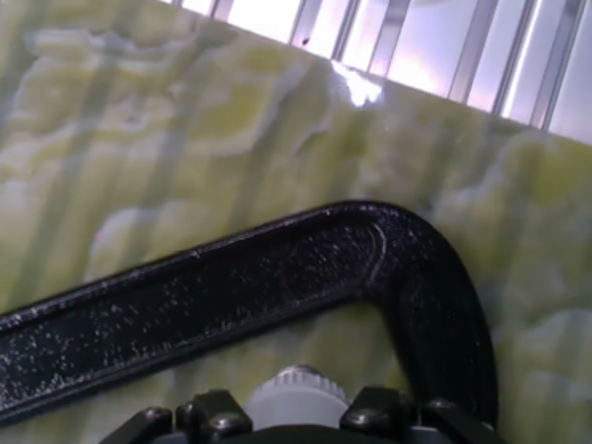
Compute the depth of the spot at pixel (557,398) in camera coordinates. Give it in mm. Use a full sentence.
From where the picture was taken, the spot at pixel (557,398) is about 321 millimeters away.
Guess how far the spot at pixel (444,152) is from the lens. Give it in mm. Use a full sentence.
The camera depth at the spot at pixel (444,152) is 330 millimeters.
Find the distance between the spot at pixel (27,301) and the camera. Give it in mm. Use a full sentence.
The camera sees the spot at pixel (27,301) at a depth of 322 millimeters.
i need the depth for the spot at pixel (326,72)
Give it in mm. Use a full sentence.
By my estimate, the spot at pixel (326,72) is 333 millimeters from the camera.
